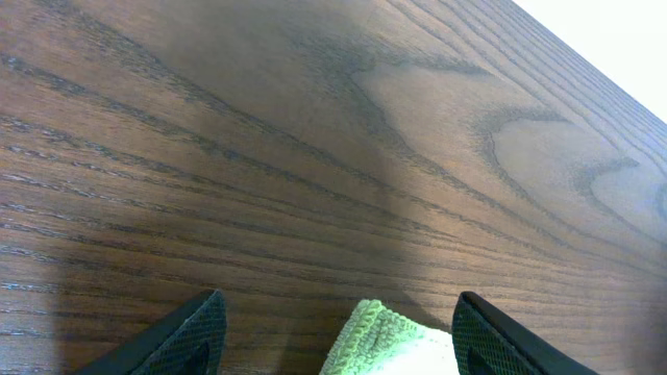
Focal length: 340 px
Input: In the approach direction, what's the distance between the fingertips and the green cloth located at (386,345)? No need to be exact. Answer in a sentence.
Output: Ignoring sideways offset, the green cloth is ahead of the fingertips along the gripper's pointing direction by 12 millimetres.
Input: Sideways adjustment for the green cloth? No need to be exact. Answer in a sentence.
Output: The off-center distance of the green cloth from the gripper centerline is 19 millimetres to the right.
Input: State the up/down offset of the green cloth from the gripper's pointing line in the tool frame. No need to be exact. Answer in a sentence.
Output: In the gripper frame, the green cloth's up/down displacement from the approach line is 30 millimetres down.
